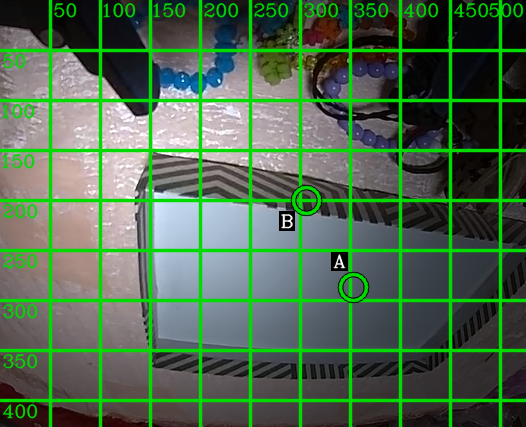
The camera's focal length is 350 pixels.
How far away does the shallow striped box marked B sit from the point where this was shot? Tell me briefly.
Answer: The camera is 200 mm from the shallow striped box marked B.
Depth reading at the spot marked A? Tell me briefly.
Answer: 299 mm.
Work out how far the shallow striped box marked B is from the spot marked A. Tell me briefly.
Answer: ~135 mm
